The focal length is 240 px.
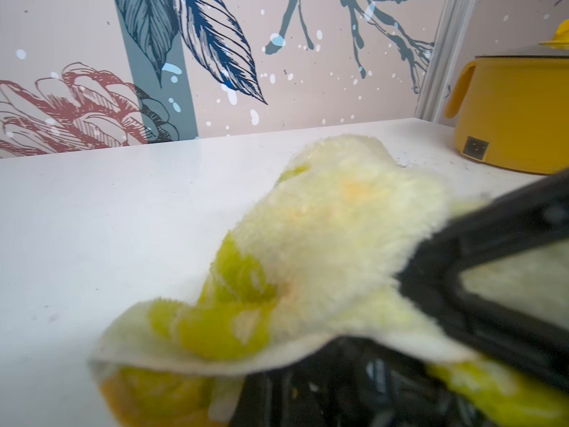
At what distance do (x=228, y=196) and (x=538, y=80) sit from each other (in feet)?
1.21

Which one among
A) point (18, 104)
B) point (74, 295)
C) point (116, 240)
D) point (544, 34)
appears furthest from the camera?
point (544, 34)

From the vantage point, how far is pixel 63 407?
102 mm

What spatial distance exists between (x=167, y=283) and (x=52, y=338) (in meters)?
0.06

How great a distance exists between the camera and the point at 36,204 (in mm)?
228

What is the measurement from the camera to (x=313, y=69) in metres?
0.49

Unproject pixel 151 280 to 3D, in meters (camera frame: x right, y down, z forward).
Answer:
(-0.091, 0.043, 0.160)

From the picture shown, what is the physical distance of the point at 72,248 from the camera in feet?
0.59

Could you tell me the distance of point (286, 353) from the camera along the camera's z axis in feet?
0.23

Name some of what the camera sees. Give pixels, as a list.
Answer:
- black watch (357,377)
- cloth (339,228)

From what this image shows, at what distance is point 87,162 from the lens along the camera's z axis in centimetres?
31.7

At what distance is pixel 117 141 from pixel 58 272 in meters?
0.31

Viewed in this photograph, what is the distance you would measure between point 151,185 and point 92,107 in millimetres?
218

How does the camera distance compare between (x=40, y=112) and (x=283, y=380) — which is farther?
(x=40, y=112)

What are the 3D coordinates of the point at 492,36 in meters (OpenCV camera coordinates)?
(0.419, -0.335, 0.495)

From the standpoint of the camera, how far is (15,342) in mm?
123

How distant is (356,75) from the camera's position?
534 mm

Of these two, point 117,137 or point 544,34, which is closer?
point 117,137
